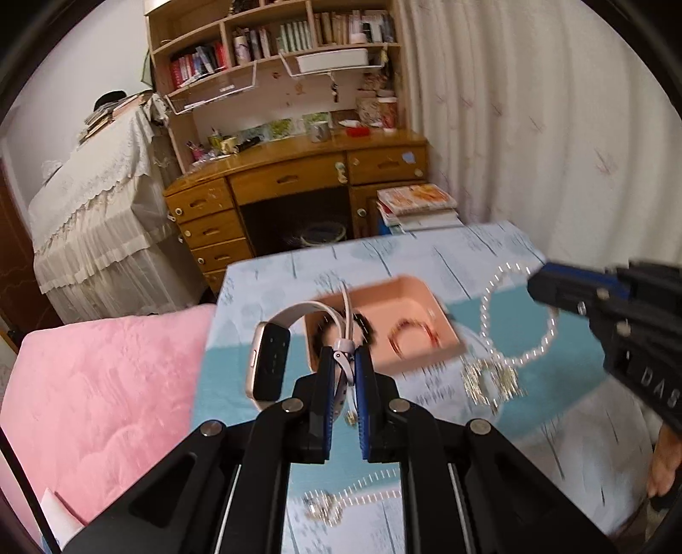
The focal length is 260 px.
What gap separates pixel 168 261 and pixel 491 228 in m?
1.36

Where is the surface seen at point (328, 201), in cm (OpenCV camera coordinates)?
(-6.2, -47.9, 137.8)

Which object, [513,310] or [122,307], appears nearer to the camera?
[513,310]

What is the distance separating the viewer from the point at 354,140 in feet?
3.18

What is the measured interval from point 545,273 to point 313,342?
0.963 ft

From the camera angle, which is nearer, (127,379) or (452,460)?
(452,460)

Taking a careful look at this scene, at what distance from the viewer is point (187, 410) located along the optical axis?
1.430ft

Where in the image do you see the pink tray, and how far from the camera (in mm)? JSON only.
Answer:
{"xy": [409, 298], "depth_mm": 401}

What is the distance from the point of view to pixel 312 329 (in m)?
0.36

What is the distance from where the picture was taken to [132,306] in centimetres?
122.8

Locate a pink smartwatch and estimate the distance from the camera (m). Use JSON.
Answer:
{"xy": [270, 362], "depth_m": 0.137}

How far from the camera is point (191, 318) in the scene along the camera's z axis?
62.4 centimetres

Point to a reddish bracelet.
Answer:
(411, 339)

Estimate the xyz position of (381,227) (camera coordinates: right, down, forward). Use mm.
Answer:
(171, -252, 1041)

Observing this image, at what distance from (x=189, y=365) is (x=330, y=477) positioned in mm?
436

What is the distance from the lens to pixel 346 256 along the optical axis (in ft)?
1.66

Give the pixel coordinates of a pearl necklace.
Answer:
(362, 497)

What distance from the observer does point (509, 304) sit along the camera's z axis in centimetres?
36.7

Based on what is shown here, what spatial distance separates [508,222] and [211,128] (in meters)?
1.56

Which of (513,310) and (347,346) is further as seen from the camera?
(513,310)

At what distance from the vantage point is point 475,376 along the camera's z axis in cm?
29.5
